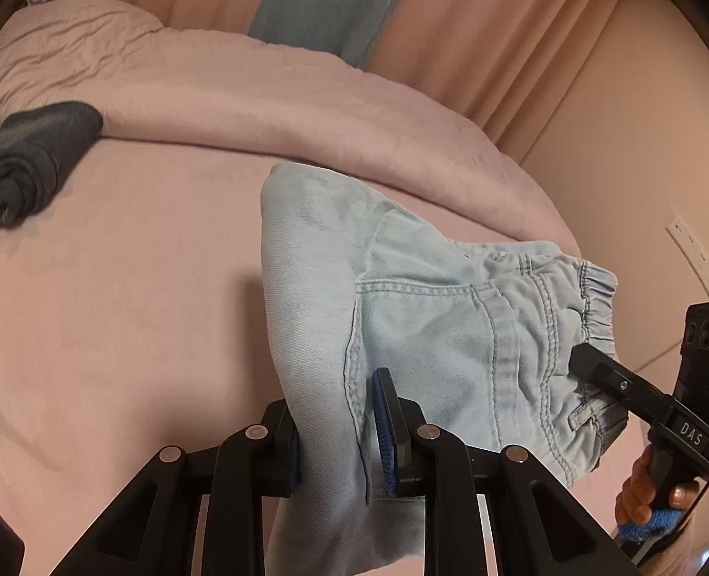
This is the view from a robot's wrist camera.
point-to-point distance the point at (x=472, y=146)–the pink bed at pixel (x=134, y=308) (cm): 83.3
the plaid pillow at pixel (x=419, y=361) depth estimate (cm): not in view
